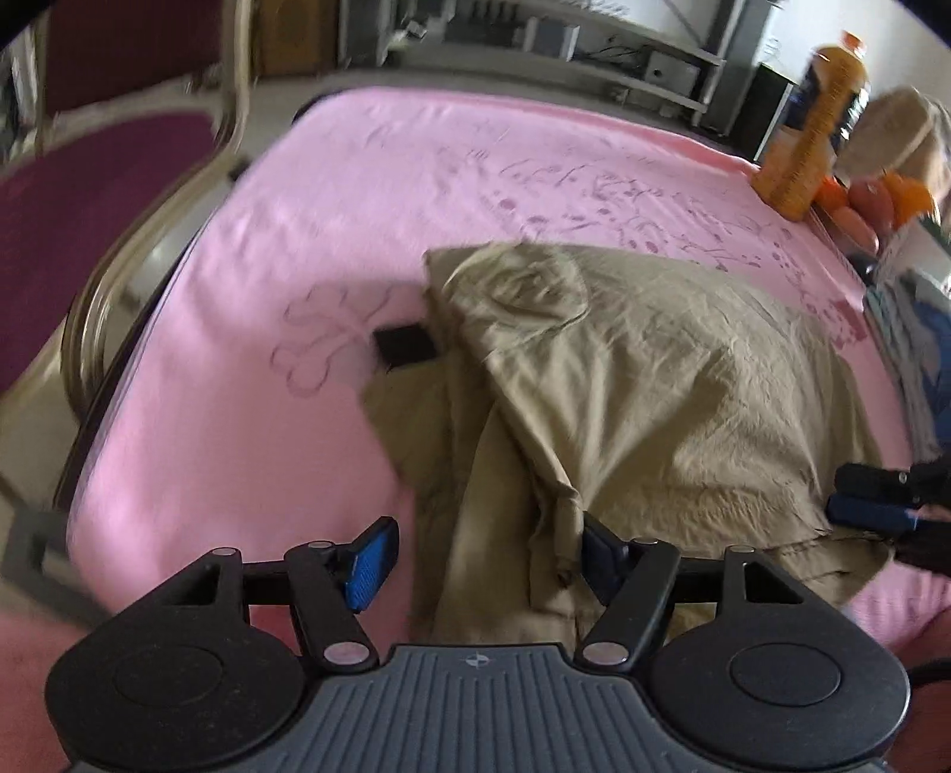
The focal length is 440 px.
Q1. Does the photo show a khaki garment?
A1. yes

